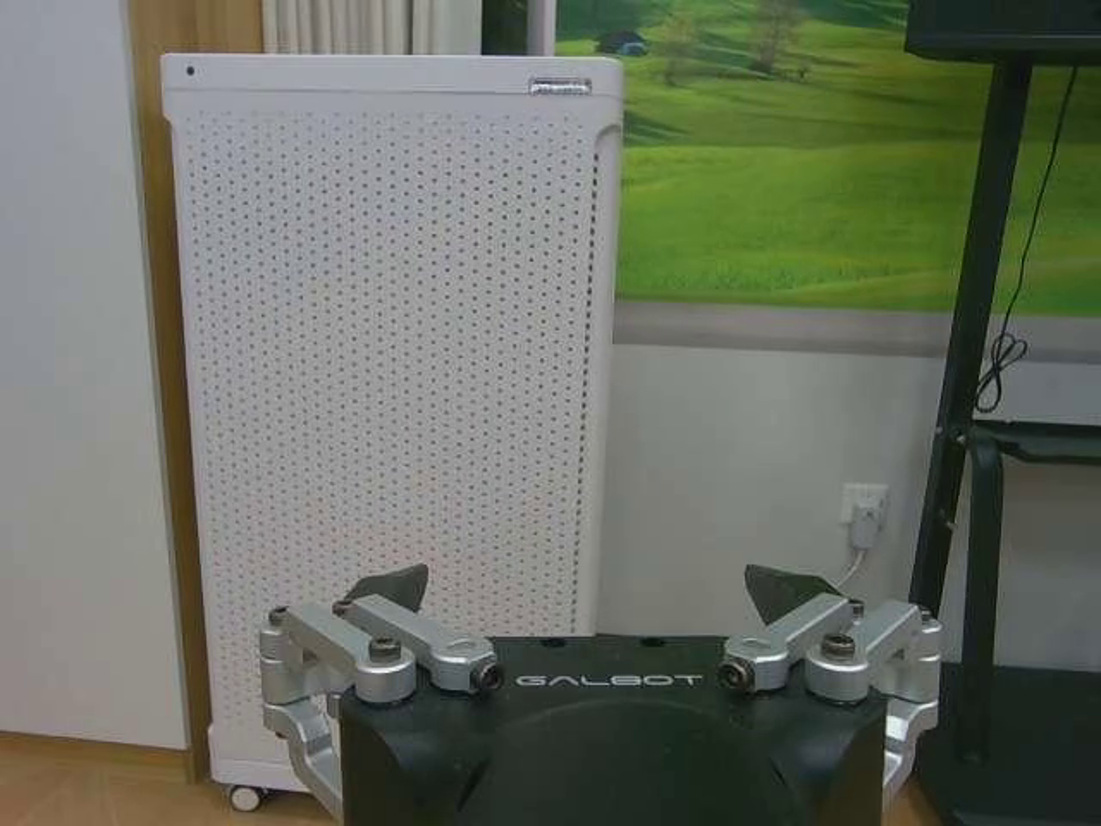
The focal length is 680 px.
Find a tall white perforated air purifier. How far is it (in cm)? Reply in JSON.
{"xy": [399, 219], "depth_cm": 81.2}
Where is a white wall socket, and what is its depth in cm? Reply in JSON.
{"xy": [857, 494], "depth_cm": 134.5}
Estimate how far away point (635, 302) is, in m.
1.317
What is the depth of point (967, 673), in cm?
107.0
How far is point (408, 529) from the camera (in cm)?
89.4
